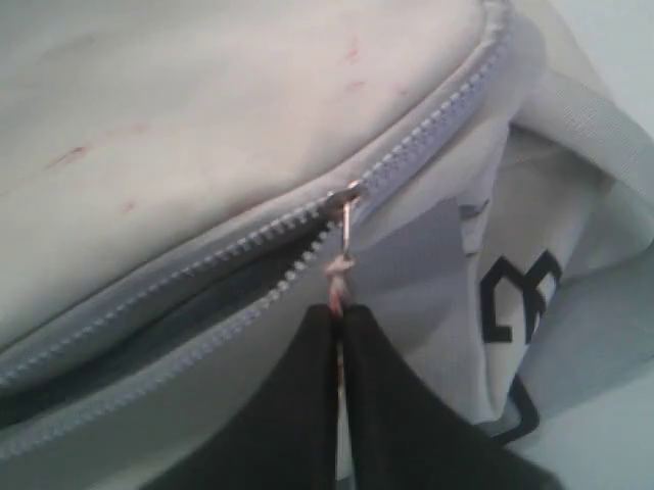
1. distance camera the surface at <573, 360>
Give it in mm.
193 millimeters
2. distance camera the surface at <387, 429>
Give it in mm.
69 millimeters
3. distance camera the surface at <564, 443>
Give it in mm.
188 millimeters
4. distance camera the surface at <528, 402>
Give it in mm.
189 millimeters
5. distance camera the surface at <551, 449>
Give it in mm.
188 millimeters
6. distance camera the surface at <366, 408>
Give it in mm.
77 millimeters
